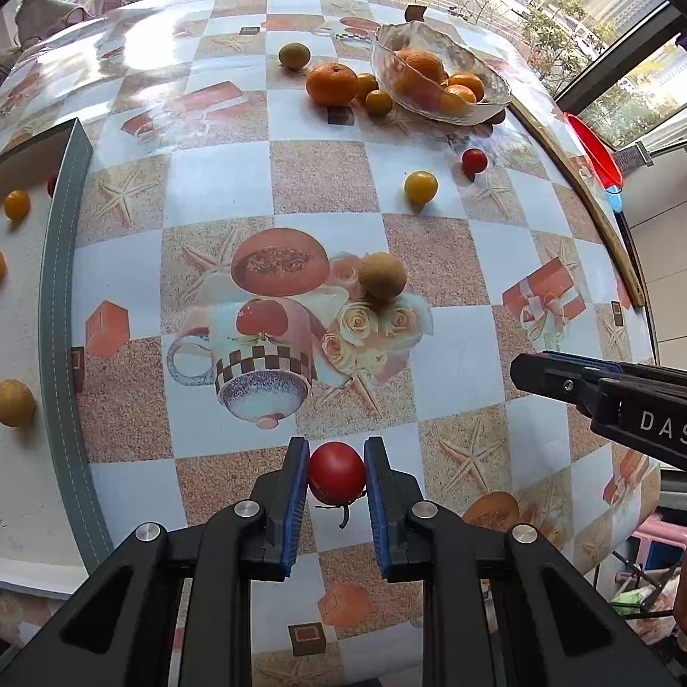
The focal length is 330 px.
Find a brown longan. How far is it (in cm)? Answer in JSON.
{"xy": [382, 276], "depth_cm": 16.0}
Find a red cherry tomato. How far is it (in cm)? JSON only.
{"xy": [337, 471], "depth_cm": 10.9}
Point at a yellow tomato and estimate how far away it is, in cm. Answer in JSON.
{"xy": [420, 187], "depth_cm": 17.9}
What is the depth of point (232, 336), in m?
0.160
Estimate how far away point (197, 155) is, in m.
0.167
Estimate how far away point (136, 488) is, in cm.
14.0
